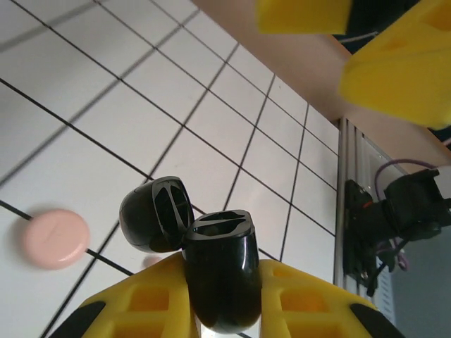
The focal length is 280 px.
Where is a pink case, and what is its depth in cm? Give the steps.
Pixel: (55, 237)
Opposite edges: (47, 211), (61, 268)
Apparent size = √((61 − 47)² + (268 − 211)²) = 59 px
Real size ≈ 4.8 cm
Distance from the camera = focal length × real size ÷ apparent size = 280 × 4.8 ÷ 59 = 22.8 cm
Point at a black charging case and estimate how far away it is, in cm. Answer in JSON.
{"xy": [223, 278], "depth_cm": 6.7}
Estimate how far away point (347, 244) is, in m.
0.45
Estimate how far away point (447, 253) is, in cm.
65.6
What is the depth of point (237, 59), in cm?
53.9
